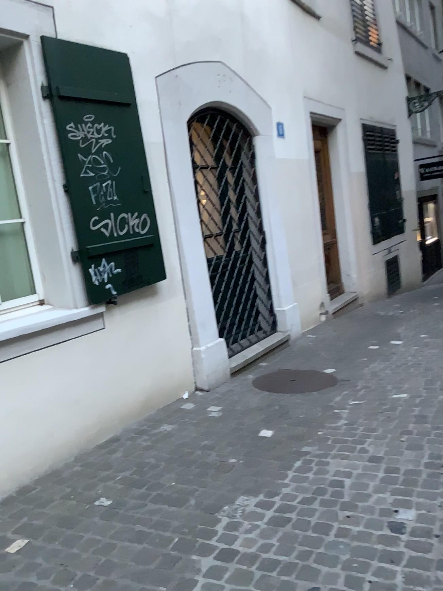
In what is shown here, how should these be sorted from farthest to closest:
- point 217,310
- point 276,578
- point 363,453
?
point 217,310 > point 363,453 > point 276,578

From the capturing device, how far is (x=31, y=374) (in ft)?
10.4

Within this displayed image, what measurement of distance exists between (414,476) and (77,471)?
1.84 m

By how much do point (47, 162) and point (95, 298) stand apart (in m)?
0.91

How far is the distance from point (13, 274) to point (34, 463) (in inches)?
45.6

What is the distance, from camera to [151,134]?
4.14 metres

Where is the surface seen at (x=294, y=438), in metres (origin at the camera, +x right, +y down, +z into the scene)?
(0.45, 0.88, 3.38)

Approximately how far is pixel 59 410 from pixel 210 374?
1.59 m

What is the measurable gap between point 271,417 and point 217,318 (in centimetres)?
129

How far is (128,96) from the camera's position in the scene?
3836 millimetres

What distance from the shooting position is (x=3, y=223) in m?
3.38

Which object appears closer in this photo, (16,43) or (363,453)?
(363,453)

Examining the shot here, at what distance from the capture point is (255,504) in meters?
2.61

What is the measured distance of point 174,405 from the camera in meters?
4.21

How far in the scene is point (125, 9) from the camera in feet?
12.8

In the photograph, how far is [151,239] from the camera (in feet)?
13.1

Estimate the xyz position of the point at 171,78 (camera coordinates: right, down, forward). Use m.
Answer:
(-0.40, -1.77, 4.38)

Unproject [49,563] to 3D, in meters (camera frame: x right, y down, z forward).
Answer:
(-0.72, 1.12, 2.31)

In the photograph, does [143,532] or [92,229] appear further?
[92,229]

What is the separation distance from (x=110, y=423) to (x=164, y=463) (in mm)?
696

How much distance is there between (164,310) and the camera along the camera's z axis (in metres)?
4.25

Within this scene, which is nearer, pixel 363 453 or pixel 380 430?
pixel 363 453

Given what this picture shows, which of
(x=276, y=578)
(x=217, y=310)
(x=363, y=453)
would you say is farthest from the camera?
(x=217, y=310)
